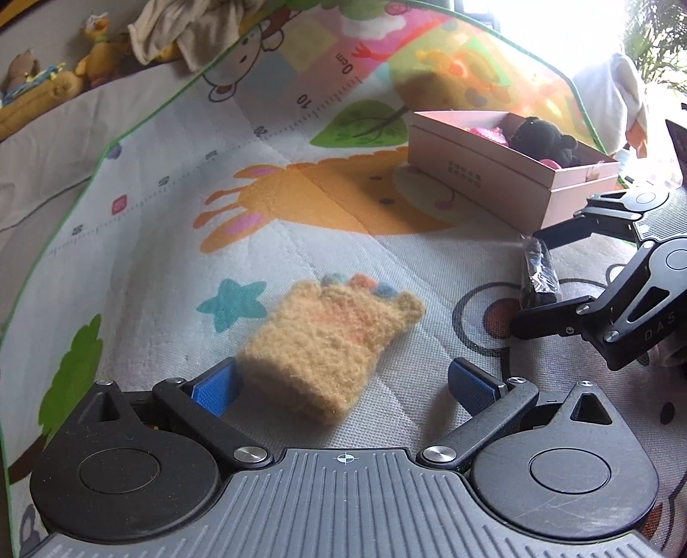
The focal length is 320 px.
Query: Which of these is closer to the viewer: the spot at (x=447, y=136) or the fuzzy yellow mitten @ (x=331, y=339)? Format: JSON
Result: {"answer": "fuzzy yellow mitten @ (x=331, y=339)"}
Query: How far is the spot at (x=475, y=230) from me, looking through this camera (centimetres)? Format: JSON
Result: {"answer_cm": 25.7}
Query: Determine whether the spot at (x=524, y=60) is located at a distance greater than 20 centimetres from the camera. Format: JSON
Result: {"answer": true}
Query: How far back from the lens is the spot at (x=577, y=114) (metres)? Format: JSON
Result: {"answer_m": 0.398}
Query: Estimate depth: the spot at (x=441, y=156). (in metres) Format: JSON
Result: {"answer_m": 0.317}
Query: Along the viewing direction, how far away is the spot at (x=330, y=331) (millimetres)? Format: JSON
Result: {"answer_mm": 147}
